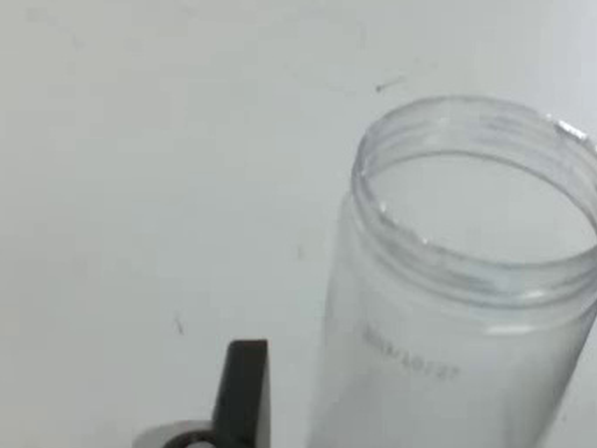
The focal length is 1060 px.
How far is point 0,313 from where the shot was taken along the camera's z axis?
43.6cm

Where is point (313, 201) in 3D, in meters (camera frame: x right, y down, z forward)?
(0.007, -0.011, 0.506)

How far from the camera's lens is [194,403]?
1.339 feet

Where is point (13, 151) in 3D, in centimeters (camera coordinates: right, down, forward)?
(-13.6, -3.4, 51.5)

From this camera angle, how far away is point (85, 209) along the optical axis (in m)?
0.488

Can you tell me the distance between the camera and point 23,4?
0.616m

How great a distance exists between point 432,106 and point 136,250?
0.242 meters

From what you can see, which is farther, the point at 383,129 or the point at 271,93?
the point at 271,93

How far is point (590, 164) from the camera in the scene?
9.78 inches

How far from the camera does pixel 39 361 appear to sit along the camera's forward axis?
418 millimetres

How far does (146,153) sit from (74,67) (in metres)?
0.083

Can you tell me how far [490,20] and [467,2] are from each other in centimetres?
2.3

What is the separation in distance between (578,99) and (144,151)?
0.245 metres

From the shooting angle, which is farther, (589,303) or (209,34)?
(209,34)

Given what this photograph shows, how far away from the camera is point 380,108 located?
1.871 ft

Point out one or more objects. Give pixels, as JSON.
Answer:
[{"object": "clear jar", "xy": [469, 287]}]

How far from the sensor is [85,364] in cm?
41.9

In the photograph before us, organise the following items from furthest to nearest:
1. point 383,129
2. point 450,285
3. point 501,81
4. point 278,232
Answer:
1. point 501,81
2. point 278,232
3. point 383,129
4. point 450,285
